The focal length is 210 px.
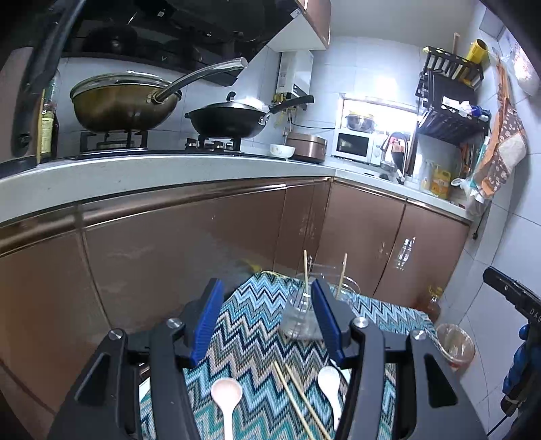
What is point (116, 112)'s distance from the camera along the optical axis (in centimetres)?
31.9

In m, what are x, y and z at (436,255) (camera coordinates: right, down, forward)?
(0.969, 0.159, 0.891)

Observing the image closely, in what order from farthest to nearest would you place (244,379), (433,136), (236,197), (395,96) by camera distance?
(395,96) → (433,136) → (236,197) → (244,379)

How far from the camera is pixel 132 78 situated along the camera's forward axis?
272mm

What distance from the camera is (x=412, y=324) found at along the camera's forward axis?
0.45 meters

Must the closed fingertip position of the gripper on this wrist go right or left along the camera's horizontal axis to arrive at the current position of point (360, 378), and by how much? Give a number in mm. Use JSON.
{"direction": "right", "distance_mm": 30}

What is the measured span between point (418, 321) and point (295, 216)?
1.910ft

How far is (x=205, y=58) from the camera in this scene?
668 millimetres

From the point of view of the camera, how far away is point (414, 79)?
3.471 feet

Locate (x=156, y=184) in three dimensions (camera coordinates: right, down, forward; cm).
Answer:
(-16.0, -6.2, 26.3)

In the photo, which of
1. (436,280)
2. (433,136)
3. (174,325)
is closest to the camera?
(174,325)

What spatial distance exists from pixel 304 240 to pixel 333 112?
1244 millimetres

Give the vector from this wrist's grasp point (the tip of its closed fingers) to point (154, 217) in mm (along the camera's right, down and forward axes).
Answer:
(-171, -51, 152)

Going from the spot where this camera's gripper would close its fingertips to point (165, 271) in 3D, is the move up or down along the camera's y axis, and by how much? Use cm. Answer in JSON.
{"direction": "down", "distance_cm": 4.1}

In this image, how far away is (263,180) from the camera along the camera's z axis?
0.52 meters

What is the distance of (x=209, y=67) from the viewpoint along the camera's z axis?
290 millimetres

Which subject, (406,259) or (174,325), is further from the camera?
(406,259)

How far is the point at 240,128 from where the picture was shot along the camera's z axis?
2.255 feet

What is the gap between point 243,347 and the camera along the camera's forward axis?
369mm

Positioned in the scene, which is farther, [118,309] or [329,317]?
[118,309]

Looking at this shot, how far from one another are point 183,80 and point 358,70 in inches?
68.46

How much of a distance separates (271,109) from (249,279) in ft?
1.90

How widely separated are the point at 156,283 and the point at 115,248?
109mm

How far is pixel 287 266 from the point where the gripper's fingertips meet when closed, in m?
0.77

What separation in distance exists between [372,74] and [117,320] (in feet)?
6.93

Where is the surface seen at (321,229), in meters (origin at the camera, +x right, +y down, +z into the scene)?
(0.331, 0.009, 1.242)

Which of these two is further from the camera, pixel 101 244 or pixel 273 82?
pixel 273 82
